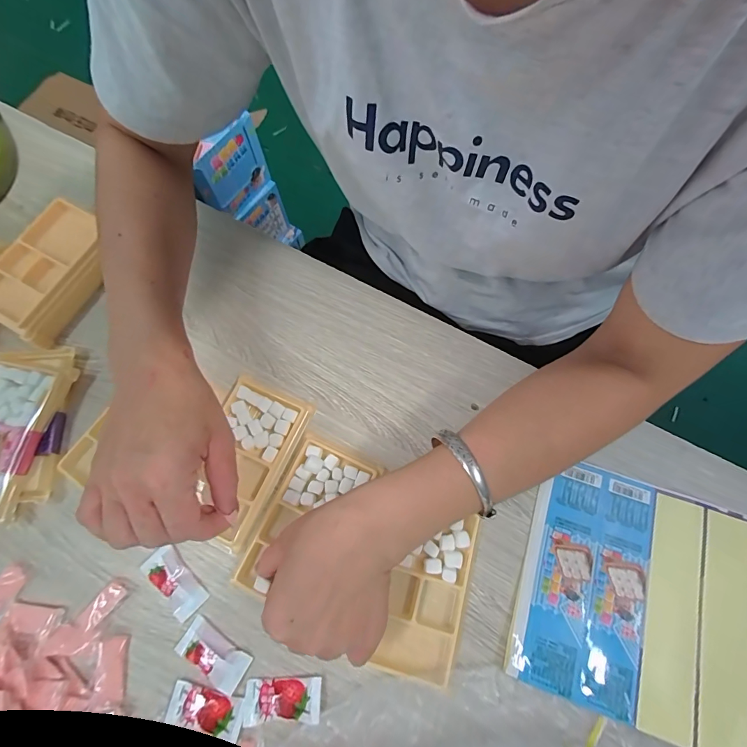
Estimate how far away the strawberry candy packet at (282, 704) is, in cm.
29.5
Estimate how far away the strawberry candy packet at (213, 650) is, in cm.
30.3
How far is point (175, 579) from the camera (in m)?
0.318
